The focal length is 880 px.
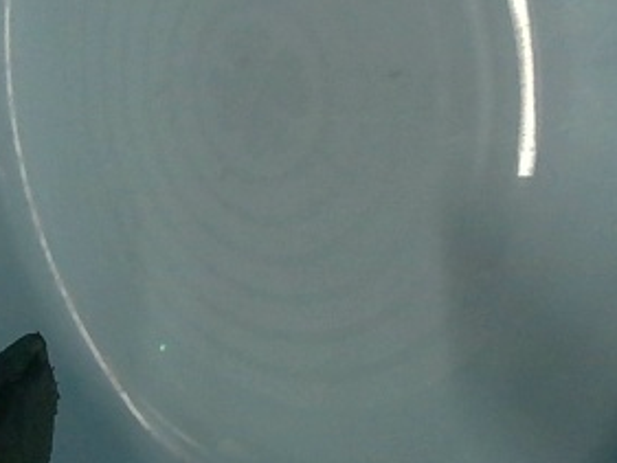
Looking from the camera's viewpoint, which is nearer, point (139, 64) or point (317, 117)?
point (317, 117)

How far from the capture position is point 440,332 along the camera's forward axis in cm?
13.0

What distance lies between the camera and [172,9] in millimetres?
155

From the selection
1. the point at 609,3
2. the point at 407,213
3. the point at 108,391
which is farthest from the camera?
the point at 108,391

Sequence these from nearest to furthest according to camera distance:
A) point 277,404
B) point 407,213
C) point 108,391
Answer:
point 407,213
point 277,404
point 108,391

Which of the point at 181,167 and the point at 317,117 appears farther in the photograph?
the point at 181,167

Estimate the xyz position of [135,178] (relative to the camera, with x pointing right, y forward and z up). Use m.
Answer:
(-0.033, 0.172, 0.010)

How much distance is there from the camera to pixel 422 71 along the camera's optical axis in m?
0.123

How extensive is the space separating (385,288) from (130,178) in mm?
62

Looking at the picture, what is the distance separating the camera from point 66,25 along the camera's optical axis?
17.6 centimetres

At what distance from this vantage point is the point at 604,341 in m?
0.113

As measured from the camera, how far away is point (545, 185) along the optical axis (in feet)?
0.375

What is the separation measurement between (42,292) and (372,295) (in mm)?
89

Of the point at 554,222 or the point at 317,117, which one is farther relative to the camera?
the point at 317,117

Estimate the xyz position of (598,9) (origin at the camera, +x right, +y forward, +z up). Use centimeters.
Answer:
(3.5, 10.5, 2.7)

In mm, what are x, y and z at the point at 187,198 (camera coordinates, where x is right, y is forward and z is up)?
(-21, 162, 6)

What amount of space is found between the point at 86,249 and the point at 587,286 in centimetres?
10.9

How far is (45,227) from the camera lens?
19.5cm

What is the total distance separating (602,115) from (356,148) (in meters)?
0.038

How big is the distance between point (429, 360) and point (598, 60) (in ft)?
0.165

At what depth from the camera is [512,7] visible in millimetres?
112

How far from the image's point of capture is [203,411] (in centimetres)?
17.2

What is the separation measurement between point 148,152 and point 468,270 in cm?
7.0
